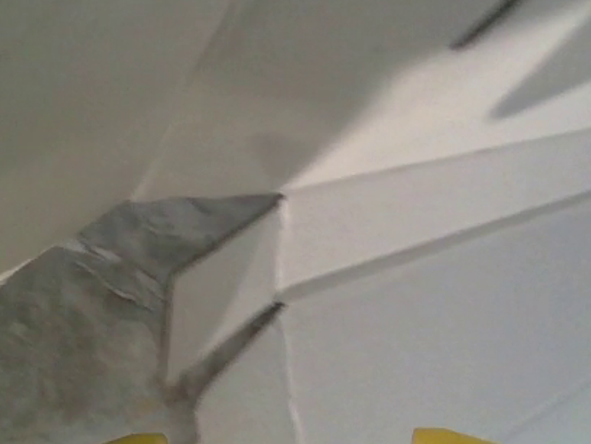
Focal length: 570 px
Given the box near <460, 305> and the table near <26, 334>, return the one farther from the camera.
box
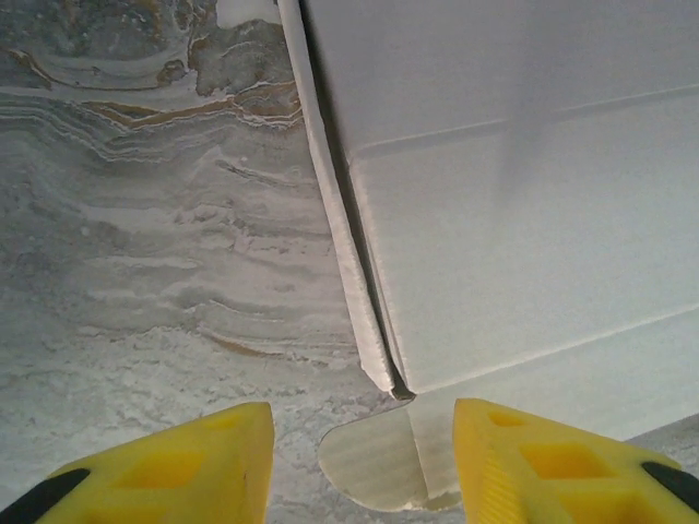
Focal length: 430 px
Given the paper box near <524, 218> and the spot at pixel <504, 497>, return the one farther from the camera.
paper box near <524, 218>
